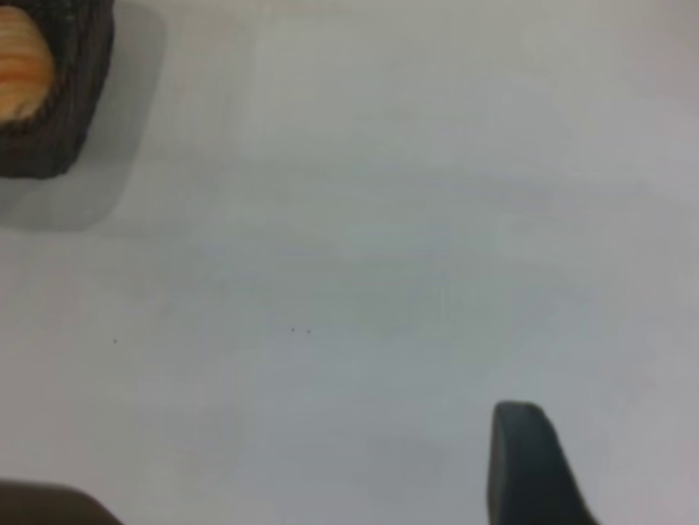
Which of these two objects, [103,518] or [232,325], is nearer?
[103,518]

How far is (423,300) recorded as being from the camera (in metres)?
0.460

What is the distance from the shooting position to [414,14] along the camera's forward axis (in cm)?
56.8

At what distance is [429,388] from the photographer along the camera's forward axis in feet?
1.424

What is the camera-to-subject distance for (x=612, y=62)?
21.84 inches

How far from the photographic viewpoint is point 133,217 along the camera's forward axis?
1.566 ft

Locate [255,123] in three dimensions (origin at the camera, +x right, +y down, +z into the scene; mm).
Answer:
(-67, -99, 516)

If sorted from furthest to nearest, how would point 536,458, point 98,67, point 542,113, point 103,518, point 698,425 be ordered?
point 542,113 > point 98,67 > point 698,425 > point 103,518 > point 536,458

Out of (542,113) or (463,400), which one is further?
(542,113)

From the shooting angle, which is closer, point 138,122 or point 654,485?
point 654,485

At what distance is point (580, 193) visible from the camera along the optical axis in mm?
501

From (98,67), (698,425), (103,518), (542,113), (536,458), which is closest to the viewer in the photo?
(536,458)

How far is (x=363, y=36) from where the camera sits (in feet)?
1.825

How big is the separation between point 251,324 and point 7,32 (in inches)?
9.07

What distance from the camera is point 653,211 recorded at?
497mm

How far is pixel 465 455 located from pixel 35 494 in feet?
0.787

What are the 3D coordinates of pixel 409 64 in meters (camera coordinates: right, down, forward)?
(0.044, -0.148, 0.546)

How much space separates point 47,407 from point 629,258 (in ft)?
1.223

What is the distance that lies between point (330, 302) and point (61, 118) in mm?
189

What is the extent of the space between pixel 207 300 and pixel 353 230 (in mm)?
105

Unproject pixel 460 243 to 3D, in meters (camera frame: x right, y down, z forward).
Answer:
(0.073, -0.013, 0.480)

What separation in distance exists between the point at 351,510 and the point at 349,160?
0.766ft

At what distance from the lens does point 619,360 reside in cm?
44.8
